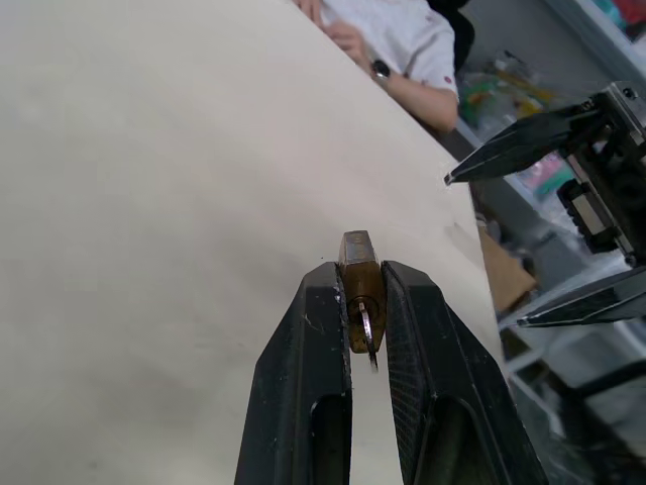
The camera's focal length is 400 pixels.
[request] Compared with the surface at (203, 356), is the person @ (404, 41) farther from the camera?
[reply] Yes
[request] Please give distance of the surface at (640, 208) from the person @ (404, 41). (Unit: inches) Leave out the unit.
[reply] 32.1
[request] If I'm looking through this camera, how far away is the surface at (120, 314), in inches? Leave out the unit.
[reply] 4.6
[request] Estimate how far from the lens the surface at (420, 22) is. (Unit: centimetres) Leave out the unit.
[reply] 86.6
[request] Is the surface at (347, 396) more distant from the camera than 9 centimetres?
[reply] No
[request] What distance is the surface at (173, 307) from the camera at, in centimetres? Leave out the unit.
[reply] 12.9
